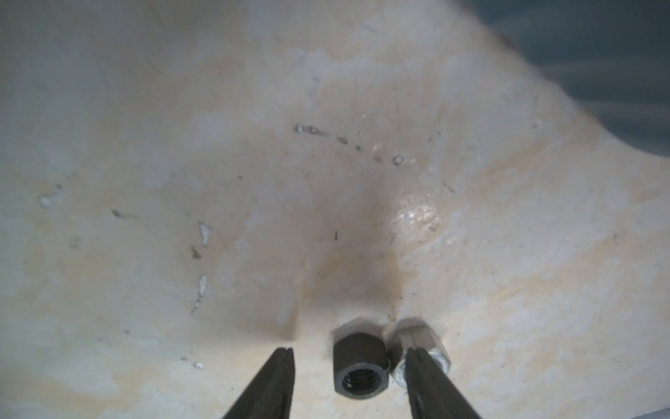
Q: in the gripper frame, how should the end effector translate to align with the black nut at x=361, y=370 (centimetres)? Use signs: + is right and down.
(0.8, 1.0)
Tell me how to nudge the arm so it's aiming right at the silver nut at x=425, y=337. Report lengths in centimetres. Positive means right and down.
(3.5, -0.2)
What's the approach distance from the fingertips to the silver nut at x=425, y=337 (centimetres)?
0.6
